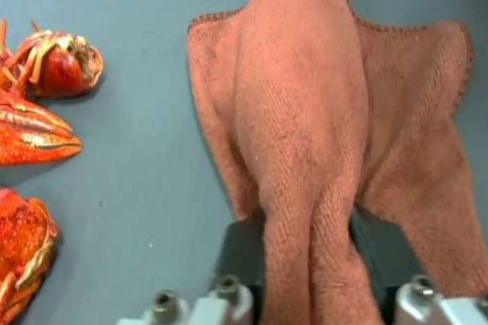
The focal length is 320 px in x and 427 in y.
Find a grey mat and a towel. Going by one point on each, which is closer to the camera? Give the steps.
Grey mat: at (142, 181), depth ≈ 15.5 cm
Towel: at (307, 122), depth ≈ 11.2 cm
Comparison: 11.2 < 15.5
Answer: towel
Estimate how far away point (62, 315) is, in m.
0.13
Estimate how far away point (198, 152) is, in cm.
15.5
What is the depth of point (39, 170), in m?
0.16
